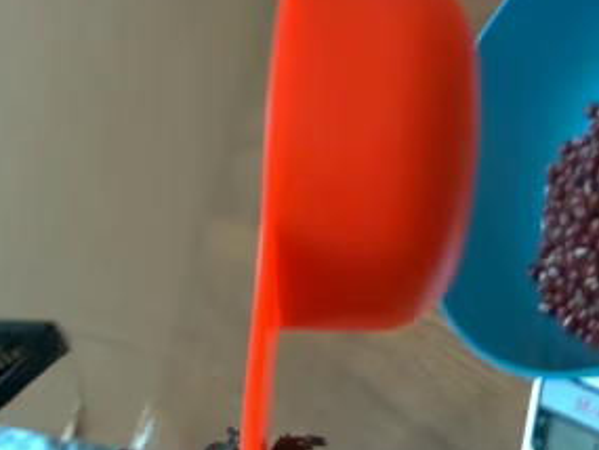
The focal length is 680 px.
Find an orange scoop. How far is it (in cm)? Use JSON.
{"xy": [375, 108], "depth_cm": 9.2}
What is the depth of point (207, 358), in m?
0.854
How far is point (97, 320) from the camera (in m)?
1.002
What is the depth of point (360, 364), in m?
0.517
